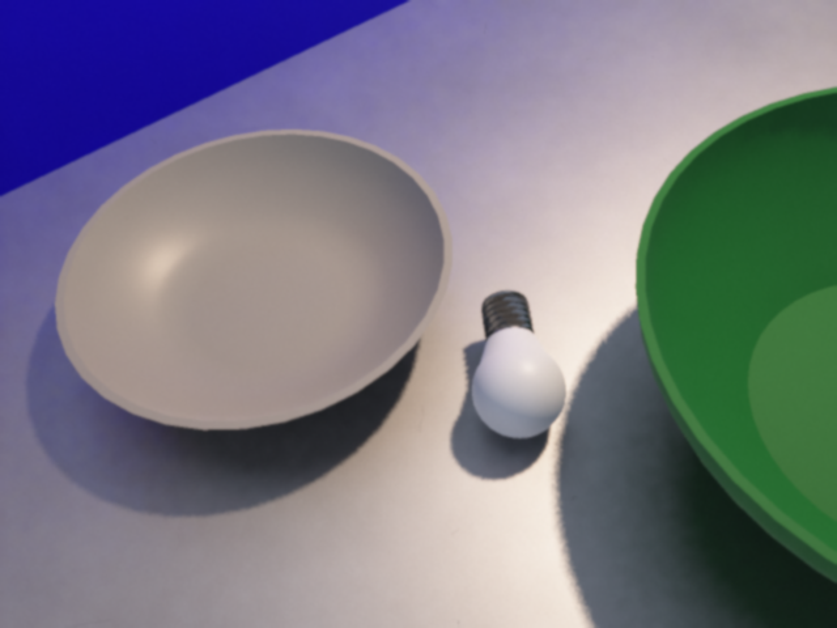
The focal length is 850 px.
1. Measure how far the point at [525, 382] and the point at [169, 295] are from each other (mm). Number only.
145
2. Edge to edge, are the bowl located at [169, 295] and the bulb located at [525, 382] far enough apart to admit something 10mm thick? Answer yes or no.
yes
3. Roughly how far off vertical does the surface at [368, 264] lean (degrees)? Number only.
68
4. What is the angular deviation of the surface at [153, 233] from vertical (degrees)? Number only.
48
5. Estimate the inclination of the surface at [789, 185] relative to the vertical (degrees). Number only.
38
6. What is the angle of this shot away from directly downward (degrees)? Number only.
39
